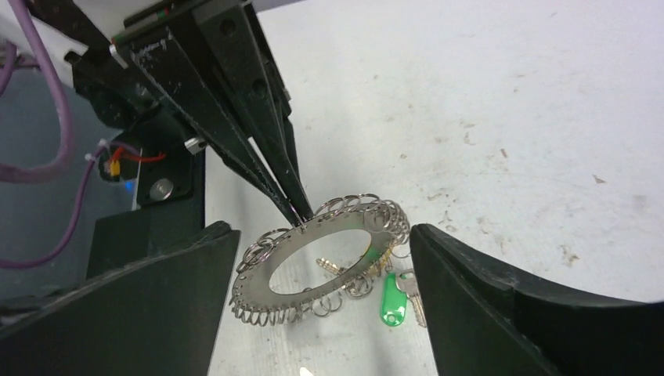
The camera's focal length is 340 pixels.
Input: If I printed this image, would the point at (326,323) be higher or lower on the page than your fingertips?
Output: lower
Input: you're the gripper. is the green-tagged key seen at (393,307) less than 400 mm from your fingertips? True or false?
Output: true
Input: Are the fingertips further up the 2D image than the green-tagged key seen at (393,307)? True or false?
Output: true
